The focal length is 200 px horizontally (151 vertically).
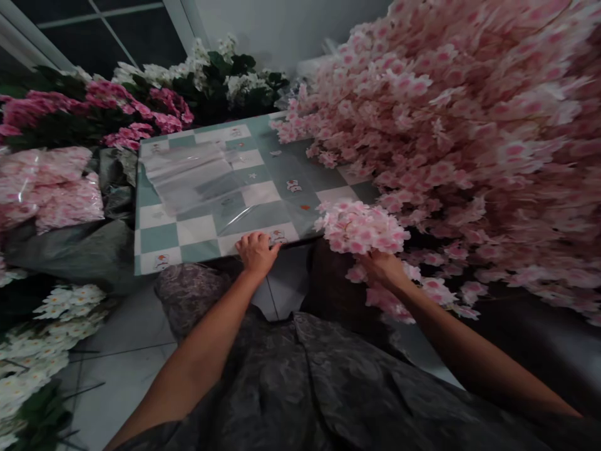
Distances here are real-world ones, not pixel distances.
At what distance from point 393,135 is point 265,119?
488mm

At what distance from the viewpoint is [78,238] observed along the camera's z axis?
0.53m

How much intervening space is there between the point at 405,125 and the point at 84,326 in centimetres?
130.6

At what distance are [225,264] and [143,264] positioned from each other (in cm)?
39.1

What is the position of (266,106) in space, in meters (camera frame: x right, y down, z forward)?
(-0.174, -0.780, 0.975)

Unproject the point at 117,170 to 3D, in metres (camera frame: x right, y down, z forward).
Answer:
(-0.632, -0.251, 0.614)

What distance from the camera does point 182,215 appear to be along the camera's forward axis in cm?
53.1

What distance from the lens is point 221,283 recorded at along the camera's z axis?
472 mm

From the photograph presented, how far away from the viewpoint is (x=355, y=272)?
16.46 inches

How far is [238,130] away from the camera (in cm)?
72.7

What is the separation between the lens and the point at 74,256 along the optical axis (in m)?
0.53

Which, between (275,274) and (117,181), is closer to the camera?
(117,181)

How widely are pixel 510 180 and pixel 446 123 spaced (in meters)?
0.19

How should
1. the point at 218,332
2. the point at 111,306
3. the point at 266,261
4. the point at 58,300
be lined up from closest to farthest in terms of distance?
the point at 218,332, the point at 266,261, the point at 58,300, the point at 111,306

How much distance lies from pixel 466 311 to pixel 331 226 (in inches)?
15.25

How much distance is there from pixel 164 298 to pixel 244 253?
204 millimetres

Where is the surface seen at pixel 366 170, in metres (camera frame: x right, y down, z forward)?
(0.183, -0.204, 0.591)

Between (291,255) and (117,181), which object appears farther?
(291,255)

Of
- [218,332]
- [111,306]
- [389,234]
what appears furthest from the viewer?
[111,306]

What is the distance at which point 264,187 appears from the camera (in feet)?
1.92

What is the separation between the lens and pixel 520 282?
43.8 cm

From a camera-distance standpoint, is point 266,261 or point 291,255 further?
point 291,255

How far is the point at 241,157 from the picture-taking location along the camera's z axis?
2.123 feet
